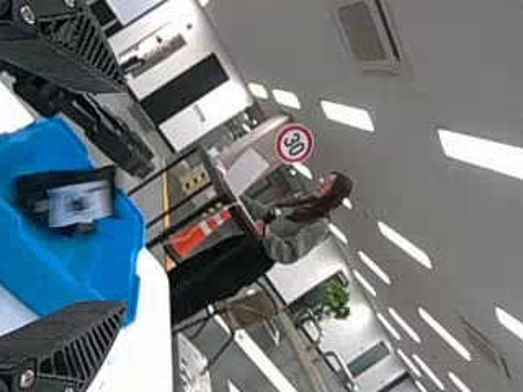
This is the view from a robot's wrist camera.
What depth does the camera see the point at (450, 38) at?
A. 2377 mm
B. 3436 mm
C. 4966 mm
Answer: A.
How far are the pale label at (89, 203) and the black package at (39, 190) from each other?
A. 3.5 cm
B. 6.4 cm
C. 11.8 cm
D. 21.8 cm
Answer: B.
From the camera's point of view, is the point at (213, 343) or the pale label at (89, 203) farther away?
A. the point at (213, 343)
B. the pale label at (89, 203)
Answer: A.
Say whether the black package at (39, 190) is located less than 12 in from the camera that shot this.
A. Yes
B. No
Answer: B.
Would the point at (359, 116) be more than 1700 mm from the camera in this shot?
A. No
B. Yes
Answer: B.
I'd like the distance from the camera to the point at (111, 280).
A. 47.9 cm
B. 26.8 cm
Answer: A.
